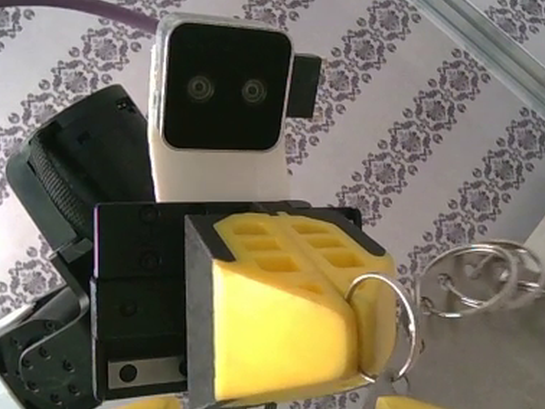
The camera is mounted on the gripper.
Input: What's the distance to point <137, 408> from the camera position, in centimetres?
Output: 8.6 centimetres
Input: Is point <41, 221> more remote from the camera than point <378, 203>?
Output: no
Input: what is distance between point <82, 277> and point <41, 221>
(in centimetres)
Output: 3.4 centimetres
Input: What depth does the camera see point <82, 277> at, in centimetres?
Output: 27.4 centimetres
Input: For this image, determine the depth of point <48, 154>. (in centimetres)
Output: 24.6 centimetres
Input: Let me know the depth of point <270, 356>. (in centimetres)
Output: 12.7 centimetres
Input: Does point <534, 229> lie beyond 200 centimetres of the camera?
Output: no
